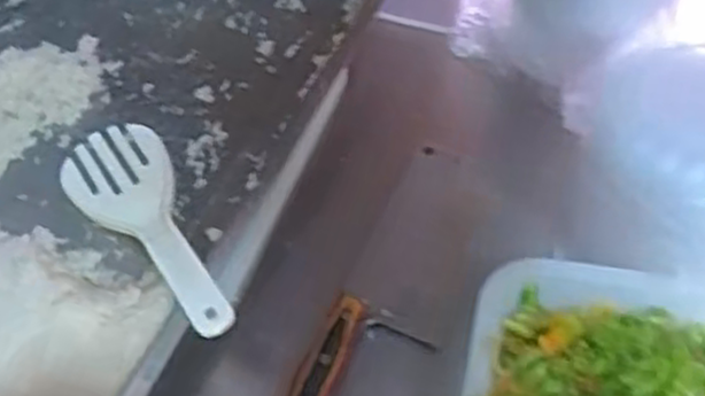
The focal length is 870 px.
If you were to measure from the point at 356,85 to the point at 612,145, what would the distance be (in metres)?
0.240

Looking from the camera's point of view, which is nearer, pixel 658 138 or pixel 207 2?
pixel 658 138

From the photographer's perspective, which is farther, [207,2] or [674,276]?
[207,2]

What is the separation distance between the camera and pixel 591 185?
66.0 centimetres

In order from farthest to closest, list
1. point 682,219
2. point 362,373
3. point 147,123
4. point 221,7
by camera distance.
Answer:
point 221,7 → point 147,123 → point 362,373 → point 682,219

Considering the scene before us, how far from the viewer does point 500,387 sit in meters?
0.581

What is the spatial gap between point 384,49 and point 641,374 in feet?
1.337

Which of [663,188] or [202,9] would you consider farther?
[202,9]

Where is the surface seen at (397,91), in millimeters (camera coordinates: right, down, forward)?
(41, -99, 803)

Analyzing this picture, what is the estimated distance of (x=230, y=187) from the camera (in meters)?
0.717

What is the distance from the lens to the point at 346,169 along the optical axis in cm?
74.6

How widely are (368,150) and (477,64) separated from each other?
14.5 centimetres

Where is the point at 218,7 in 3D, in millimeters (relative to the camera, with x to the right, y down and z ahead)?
(-130, -184, 827)

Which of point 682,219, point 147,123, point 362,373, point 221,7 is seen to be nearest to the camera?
point 682,219

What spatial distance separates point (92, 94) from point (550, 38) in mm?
406

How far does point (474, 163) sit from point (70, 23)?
0.406 meters

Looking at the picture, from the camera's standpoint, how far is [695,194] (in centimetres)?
57.9

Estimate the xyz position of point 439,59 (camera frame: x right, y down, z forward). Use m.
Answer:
(0.082, -0.133, 0.828)

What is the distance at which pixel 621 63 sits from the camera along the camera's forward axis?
627mm

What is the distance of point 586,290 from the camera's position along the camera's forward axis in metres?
0.620

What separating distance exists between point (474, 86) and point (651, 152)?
22.9 centimetres

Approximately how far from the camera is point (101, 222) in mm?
694

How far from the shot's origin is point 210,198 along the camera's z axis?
0.717 m
